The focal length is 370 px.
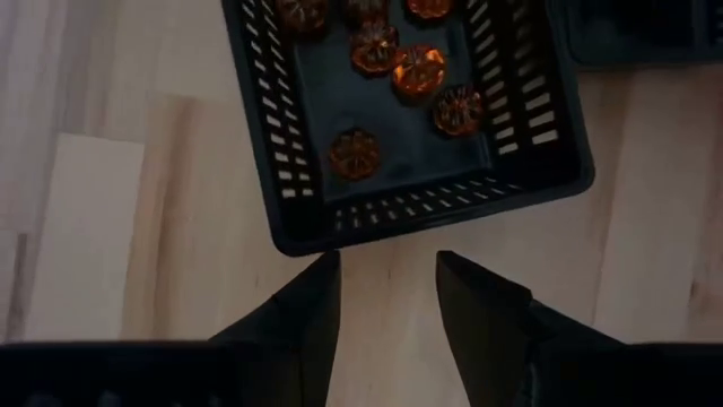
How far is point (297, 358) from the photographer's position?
55mm

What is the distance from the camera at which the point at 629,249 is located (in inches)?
7.05

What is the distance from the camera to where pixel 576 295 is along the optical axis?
179mm

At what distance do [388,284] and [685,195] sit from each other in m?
0.153

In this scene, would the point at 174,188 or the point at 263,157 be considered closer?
the point at 263,157

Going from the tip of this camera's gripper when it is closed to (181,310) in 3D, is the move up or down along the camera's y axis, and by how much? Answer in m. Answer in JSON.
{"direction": "down", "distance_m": 0.031}

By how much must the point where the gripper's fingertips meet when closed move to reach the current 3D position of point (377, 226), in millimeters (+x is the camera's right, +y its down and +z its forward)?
(-6, -13, 10)

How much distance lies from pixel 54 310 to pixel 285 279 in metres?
0.113

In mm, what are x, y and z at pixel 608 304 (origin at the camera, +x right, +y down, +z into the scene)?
(121, 48, 179)

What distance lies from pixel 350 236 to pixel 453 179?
0.077 meters

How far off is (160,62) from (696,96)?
0.263 meters

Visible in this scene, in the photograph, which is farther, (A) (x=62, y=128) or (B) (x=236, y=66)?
(A) (x=62, y=128)

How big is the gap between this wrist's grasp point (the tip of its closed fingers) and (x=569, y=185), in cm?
6.4

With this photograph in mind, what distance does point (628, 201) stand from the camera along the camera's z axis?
0.179 meters

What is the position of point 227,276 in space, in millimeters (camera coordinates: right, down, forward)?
(-66, 34, 177)

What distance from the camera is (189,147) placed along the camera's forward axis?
176mm

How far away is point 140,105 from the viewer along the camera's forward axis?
176 mm

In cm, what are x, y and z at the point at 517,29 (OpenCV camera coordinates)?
(5.9, -6.8, 14.0)

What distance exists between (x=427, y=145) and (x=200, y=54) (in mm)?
118

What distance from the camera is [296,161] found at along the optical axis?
0.485 ft

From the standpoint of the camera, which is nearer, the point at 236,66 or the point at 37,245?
the point at 236,66

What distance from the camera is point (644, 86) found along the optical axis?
0.179m

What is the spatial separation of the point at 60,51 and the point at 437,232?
0.202 meters

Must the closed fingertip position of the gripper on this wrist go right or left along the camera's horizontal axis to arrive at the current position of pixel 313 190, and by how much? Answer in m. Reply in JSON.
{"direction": "left", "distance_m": 0.033}

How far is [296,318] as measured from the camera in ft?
0.214
